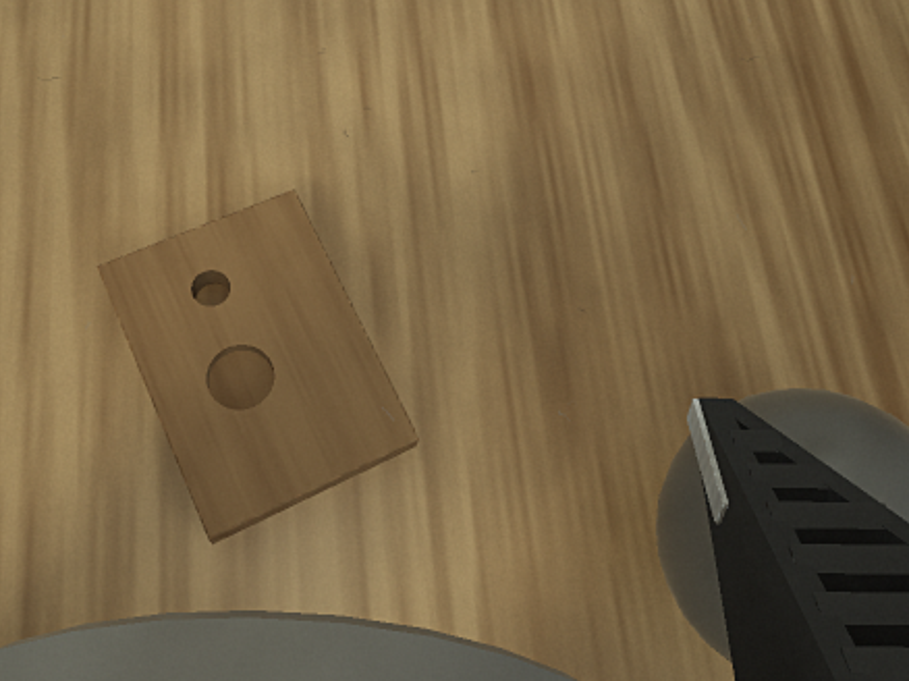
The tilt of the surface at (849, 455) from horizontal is 23 degrees.
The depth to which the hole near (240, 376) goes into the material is 0.005 m.
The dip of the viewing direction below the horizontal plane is 70 degrees.
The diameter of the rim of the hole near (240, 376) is 0.017 m.
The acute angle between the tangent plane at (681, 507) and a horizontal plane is 77 degrees.
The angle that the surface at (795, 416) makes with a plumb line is 42 degrees.
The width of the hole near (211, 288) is 0.010 m.
